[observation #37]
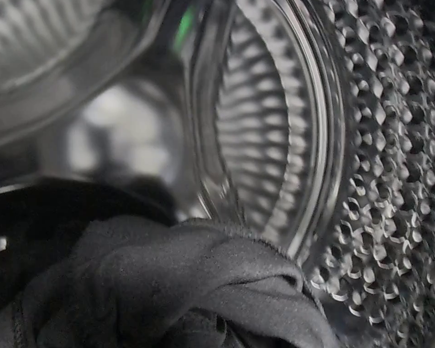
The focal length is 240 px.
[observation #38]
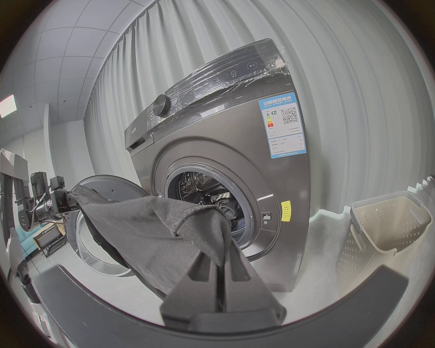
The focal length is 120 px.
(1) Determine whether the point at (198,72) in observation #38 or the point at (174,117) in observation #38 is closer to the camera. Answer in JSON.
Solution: {"answer": "point at (198,72) in observation #38"}
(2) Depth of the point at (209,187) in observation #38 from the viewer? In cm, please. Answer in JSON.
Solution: {"answer_cm": 67}
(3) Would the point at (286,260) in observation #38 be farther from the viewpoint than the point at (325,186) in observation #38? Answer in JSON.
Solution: {"answer": false}
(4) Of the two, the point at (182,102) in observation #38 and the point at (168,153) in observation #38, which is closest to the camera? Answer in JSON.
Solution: {"answer": "point at (182,102) in observation #38"}
